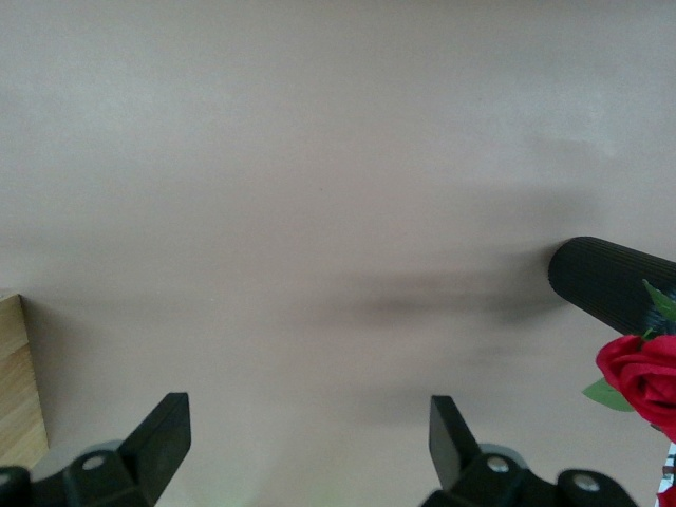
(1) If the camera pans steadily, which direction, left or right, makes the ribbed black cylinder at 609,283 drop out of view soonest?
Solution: left
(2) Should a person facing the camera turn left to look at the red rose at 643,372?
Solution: yes
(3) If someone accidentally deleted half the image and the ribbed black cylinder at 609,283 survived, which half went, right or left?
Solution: left
